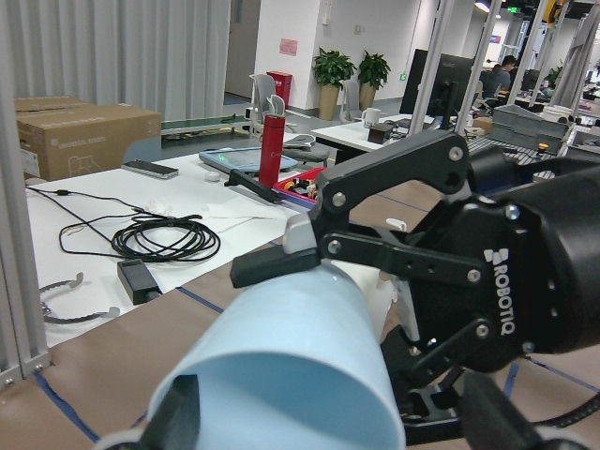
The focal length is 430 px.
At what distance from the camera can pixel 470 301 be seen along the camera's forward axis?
0.180 meters

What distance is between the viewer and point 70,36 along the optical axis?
3.286 m

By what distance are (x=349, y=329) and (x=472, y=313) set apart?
69 mm

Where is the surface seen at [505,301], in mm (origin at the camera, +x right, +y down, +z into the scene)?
(85, 31, 182)

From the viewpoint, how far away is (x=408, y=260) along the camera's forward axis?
0.170 meters

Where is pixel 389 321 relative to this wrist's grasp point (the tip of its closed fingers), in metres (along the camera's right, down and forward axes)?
(0.109, 0.074, 0.446)

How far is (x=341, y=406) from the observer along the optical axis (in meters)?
0.142

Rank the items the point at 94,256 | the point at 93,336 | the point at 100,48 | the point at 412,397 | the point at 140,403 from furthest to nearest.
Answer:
the point at 100,48, the point at 94,256, the point at 93,336, the point at 140,403, the point at 412,397

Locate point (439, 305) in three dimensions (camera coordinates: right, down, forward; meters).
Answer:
(0.057, 0.033, 0.181)

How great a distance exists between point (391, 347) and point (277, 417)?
7.6 centimetres

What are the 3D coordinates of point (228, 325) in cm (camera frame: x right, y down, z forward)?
(-2.4, 3.2, 13.9)

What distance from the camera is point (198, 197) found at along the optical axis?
122.6cm

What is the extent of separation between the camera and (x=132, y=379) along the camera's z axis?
509 mm

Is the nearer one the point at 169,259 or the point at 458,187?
the point at 458,187

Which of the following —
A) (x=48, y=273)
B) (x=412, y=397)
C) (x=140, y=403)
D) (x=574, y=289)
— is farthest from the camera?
(x=48, y=273)

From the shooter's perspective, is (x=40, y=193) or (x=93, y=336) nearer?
(x=93, y=336)

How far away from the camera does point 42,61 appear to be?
3.189 meters

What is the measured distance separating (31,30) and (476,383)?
149.91 inches

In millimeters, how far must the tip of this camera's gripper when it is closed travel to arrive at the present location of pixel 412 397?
66

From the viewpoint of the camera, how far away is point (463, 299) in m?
0.180

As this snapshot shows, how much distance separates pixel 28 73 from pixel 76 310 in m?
3.165

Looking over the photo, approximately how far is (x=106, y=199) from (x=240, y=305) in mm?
1093

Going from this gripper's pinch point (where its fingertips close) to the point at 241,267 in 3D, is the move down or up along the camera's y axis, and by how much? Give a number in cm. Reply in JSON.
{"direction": "up", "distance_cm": 4.1}

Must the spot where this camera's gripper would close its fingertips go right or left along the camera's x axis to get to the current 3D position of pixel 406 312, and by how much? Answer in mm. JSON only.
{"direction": "right", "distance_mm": 32}

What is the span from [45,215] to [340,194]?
1029mm

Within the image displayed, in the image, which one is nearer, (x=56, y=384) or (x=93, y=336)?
(x=56, y=384)

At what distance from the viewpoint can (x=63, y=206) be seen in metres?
1.051
